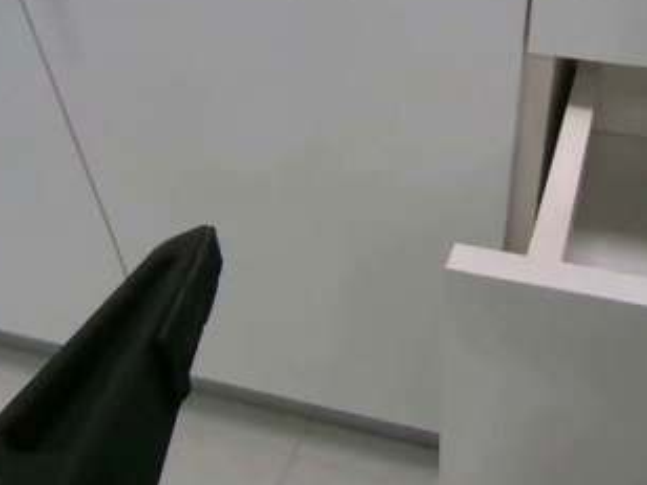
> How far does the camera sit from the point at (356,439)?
75.8 centimeters.
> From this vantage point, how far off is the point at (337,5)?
45.9 centimeters.
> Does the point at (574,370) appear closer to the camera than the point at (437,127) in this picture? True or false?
True.
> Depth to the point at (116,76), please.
56.7 centimeters.
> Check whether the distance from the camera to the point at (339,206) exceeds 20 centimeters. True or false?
True.
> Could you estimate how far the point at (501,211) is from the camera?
49.8 centimeters.
